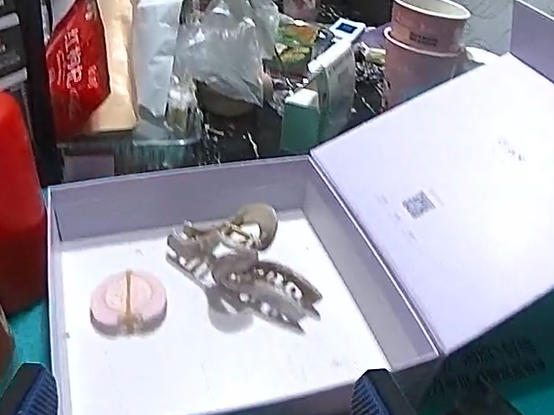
If this photo were flipped top-to-bottom, on which side of centre would the pink disc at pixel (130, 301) be: right or left?
Left

Moving the shallow white cardboard box at pixel (439, 217) which way, right or left, would make it less off-centre in the picture?
Left

